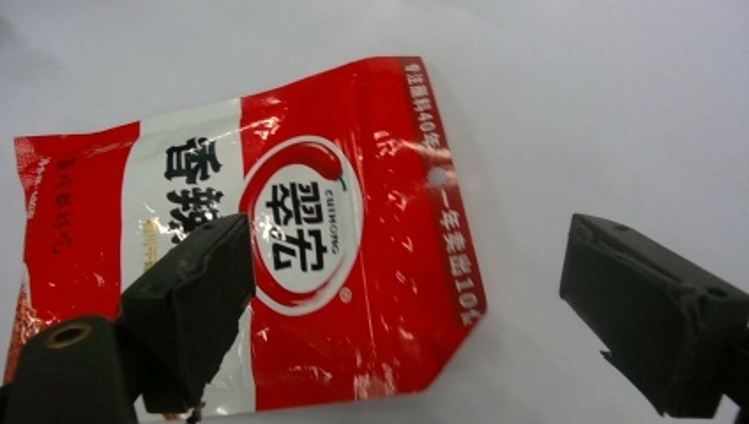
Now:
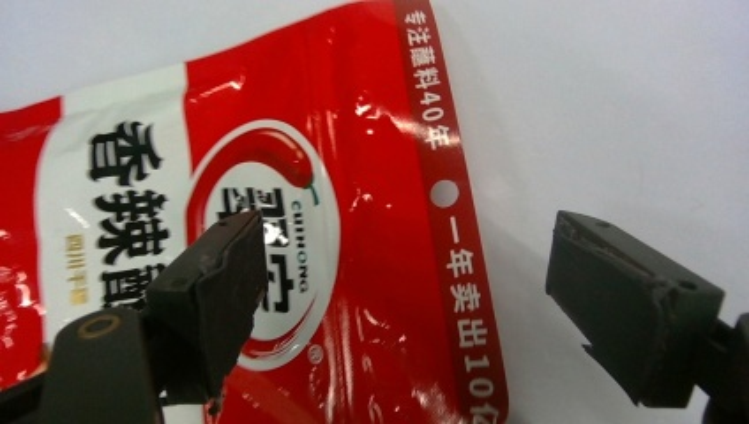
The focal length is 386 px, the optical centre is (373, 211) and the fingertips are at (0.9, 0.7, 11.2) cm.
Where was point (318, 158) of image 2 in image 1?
[346, 160]
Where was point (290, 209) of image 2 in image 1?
[324, 196]
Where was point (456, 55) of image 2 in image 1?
[442, 92]
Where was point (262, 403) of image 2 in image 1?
[304, 338]
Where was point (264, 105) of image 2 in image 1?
[303, 126]
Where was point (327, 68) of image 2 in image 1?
[351, 101]
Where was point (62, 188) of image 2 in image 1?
[143, 184]
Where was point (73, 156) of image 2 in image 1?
[151, 162]
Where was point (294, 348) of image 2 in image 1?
[329, 294]
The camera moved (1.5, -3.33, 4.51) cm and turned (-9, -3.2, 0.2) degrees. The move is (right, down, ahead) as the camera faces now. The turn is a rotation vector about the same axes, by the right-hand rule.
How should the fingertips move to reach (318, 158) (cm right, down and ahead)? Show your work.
Match in image 1: (346, 160)
Lens distortion: small
With the camera's turn undone = (346, 160) rotated by (9, 3.2, -0.2) degrees = (367, 97)
Shift in y = 97 - 158 = -61 px
Pixels from centre = 97 - 211 = -114 px
Depth = (focal length * move down - pixels from centre * move ahead) / shift = (386 * (-3.33) - (-114) * 4.51) / (-61) = (-1285.38 - (-514.14)) / (-61) = -771.24 / (-61) = 12.6 cm
Right of the camera = (x - centre x) * depth / focal length = (318 - 373) * 12.6 / 386 = -1.8 cm
Down from the camera = (y - centre y) * depth / focal length = (158 - 211) * 12.6 / 386 = -1.7 cm
Offset = (right, down, depth) - fingertips = (-1.8, -1.7, 12.6) - (0.9, 0.7, 11.2) = (-2.7, -2.4, 1.4) cm
Between the fingers? no
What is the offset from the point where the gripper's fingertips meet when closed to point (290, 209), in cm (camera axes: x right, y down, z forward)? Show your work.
Match in image 1: (324, 196)
Lens distortion: small
With the camera's turn undone = (324, 196) rotated by (9, 3.2, -0.2) degrees = (345, 135)
Shift in y = 135 - 209 = -74 px
Pixels from centre = 135 - 211 = -76 px
Depth = (focal length * move down - pixels from centre * move ahead) / shift = (386 * (-3.33) - (-76) * 4.51) / (-74) = (-1285.38 - (-342.76)) / (-74) = -942.62 / (-74) = 12.7 cm
Right of the camera = (x - centre x) * depth / focal length = (290 - 373) * 12.7 / 386 = -2.7 cm
Down from the camera = (y - centre y) * depth / focal length = (209 - 211) * 12.7 / 386 = -0.1 cm
Offset = (right, down, depth) - fingertips = (-2.7, -0.1, 12.7) - (0.9, 0.7, 11.2) = (-3.6, -0.8, 1.5) cm
Between the fingers? no
